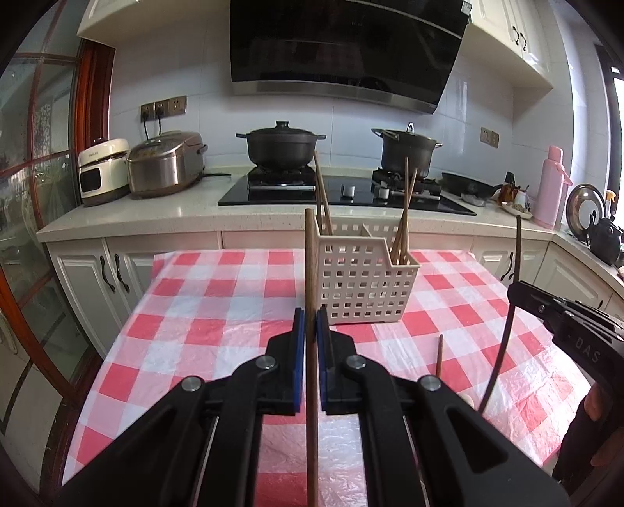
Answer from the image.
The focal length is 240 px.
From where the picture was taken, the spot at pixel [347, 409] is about 6.6 centimetres away.
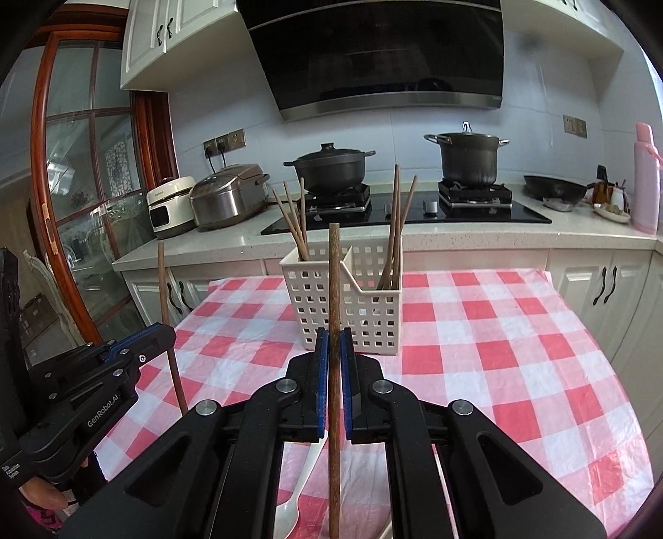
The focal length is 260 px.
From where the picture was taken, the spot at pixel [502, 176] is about 89.7 centimetres away.
